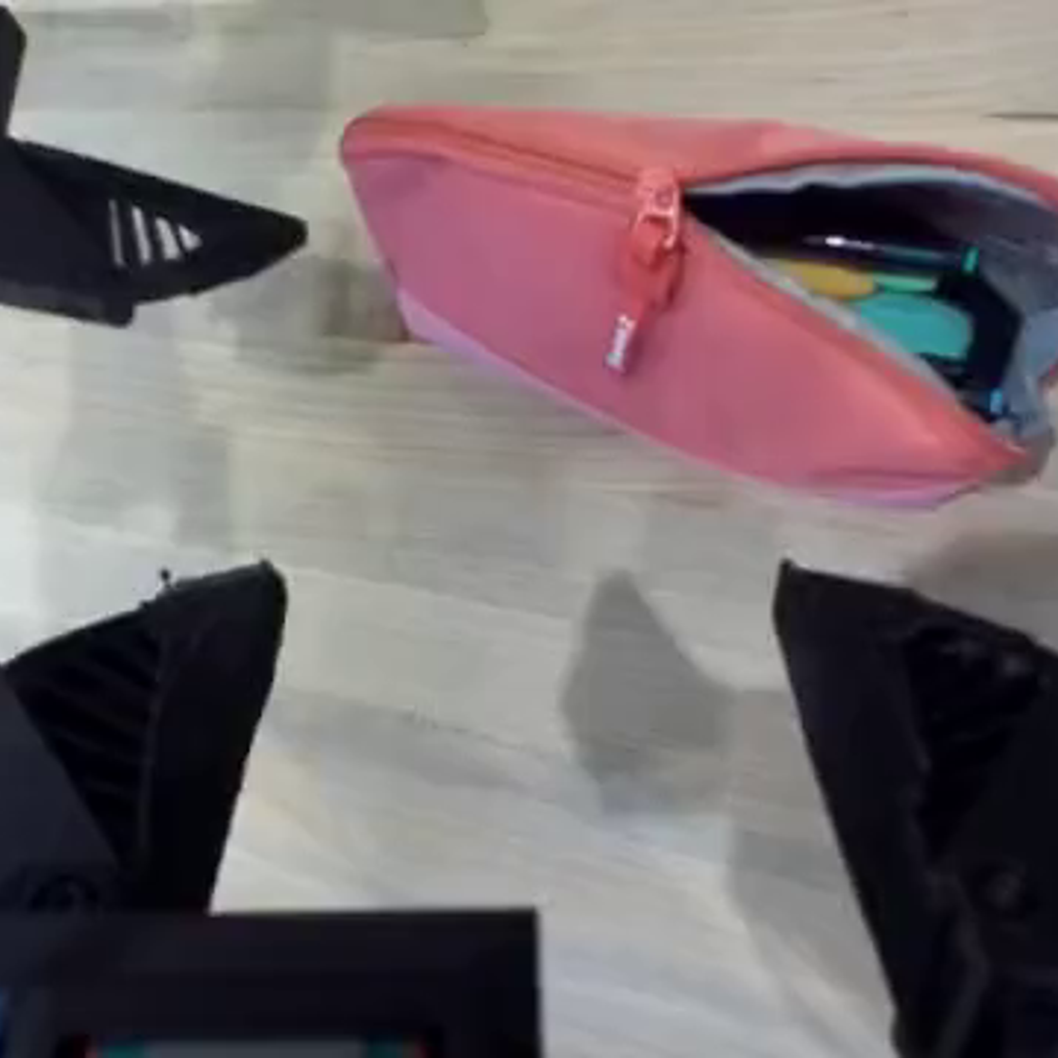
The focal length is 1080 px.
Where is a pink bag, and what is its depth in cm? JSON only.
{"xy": [539, 251], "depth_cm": 31.2}
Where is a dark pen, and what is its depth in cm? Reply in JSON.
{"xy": [988, 327], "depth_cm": 30.6}
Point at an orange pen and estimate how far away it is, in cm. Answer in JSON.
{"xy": [853, 280], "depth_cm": 31.7}
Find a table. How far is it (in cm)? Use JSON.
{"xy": [451, 559], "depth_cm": 39.5}
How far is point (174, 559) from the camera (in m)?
0.442
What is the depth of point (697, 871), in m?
0.353
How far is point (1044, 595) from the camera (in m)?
0.321
